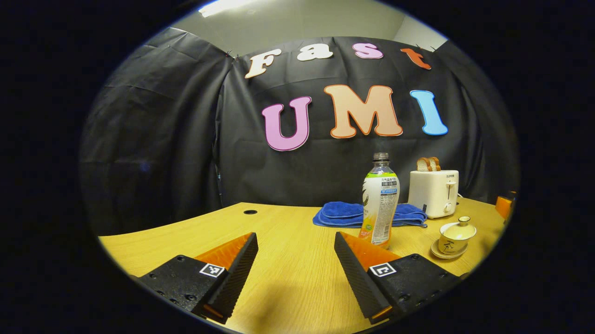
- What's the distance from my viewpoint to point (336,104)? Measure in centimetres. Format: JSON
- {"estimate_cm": 64.6}
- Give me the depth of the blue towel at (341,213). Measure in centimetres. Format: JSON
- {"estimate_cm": 41.1}
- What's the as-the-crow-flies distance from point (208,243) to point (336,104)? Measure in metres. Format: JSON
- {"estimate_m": 0.779}
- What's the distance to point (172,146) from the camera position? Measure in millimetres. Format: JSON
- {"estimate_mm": 542}
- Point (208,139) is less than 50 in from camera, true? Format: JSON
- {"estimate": true}
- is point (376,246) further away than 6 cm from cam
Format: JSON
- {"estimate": true}
